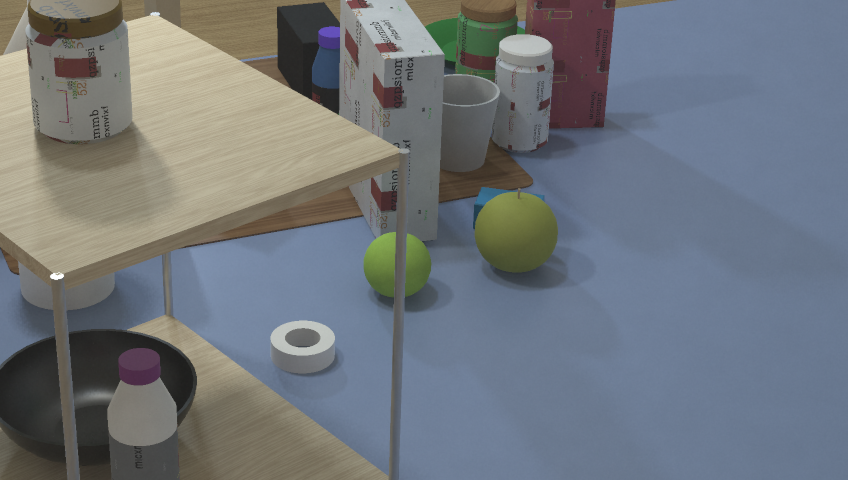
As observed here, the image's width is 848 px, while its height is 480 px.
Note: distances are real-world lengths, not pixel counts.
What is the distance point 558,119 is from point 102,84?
33.86 inches

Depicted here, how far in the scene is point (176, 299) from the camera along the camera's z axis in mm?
1638

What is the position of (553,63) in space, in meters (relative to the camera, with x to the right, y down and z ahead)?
(0.142, -0.193, 1.896)

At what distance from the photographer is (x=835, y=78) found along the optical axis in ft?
7.019

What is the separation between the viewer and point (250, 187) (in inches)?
46.70

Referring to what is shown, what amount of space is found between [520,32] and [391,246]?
2.105 ft

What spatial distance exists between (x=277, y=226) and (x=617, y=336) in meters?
0.378

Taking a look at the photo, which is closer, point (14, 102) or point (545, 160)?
point (14, 102)

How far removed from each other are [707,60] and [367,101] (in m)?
0.622

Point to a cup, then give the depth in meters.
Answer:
[466, 121], 1.842 meters

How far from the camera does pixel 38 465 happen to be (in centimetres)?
138.9

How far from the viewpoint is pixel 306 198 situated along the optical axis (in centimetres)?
119.6

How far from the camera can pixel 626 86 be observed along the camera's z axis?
209.7cm

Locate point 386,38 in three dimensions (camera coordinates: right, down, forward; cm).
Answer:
(-3.6, -19.5, 167.6)

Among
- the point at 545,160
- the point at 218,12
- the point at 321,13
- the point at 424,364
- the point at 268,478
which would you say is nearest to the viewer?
the point at 268,478

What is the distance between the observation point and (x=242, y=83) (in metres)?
1.334

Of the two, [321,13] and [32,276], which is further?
[321,13]

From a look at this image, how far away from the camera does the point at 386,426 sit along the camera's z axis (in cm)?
147.2
